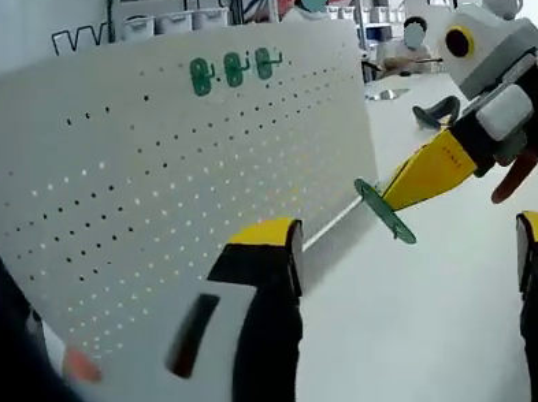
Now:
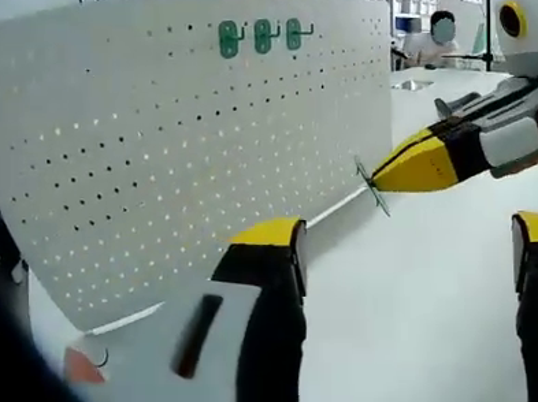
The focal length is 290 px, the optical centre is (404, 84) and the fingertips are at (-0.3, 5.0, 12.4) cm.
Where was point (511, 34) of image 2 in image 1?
[458, 55]
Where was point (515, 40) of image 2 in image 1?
[463, 59]
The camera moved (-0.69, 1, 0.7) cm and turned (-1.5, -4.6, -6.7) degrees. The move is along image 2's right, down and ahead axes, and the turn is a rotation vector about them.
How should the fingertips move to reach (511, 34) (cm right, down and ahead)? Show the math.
Same point in image 1: (458, 55)
Lens distortion: too large to triangulate
Estimated depth: about 18.5 cm
Right of the camera: about 7.2 cm
Down from the camera: about -3.4 cm
Offset = (right, down, depth) - fingertips = (7.2, -3.4, 18.5) - (-0.3, 5.0, 12.4) = (7.5, -8.4, 6.1) cm
Between the fingers? no
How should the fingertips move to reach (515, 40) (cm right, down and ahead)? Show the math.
Same point in image 1: (463, 59)
Lens distortion: too large to triangulate
Estimated depth: about 18.3 cm
Right of the camera: about 7.4 cm
Down from the camera: about -3.0 cm
Offset = (right, down, depth) - fingertips = (7.4, -3.0, 18.3) - (-0.3, 5.0, 12.4) = (7.7, -8.0, 5.9) cm
Between the fingers? no
